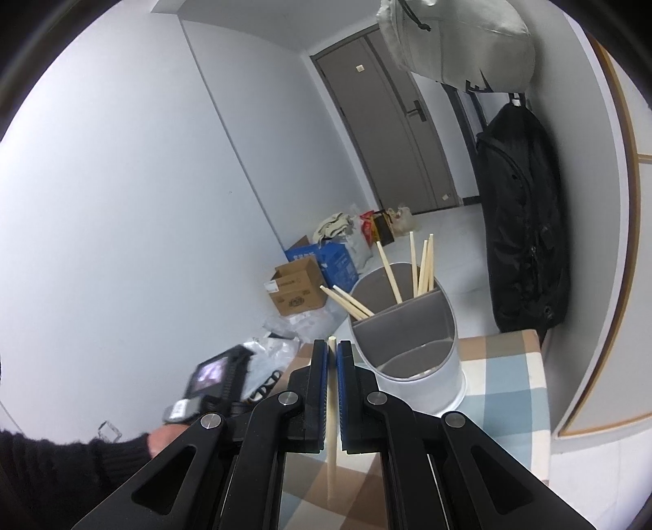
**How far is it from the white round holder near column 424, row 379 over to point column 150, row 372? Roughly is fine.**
around 1065 mm

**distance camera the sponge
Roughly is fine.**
no sponge in view

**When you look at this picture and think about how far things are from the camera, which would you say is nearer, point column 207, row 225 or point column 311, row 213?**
point column 207, row 225

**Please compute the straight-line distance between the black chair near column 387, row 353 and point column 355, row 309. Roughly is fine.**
black chair not visible

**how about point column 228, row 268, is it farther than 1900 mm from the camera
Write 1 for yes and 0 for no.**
0

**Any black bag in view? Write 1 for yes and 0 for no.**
1

